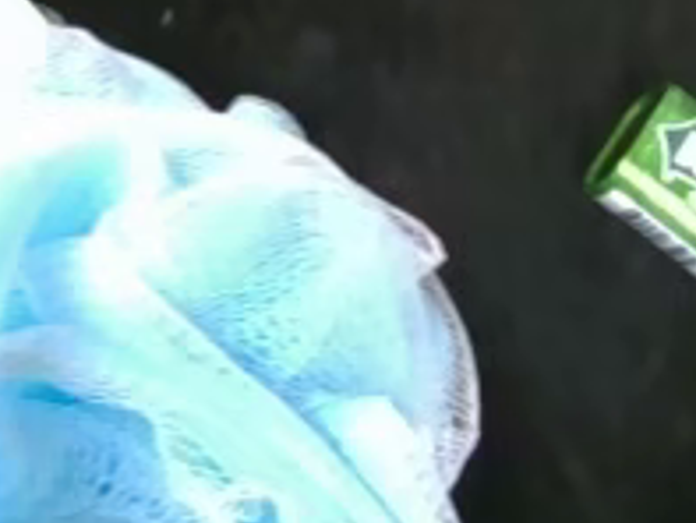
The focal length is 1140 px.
How far apart are the point at (673, 196) and the pouf at (125, 422) in real space, point to point? Reply in plain English.
Answer: Just about 6.1 inches.
What's the depth to the pouf at (125, 422)? Reply in plain English.
Answer: Its depth is about 5.4 inches.
what depth is the point at (563, 404) at
Reply in plain English.
Answer: The camera is 10.1 inches from the point at (563, 404).
How far is the point at (344, 348) from where the picture was taken? Reply in plain English.
Answer: 6.1 inches.
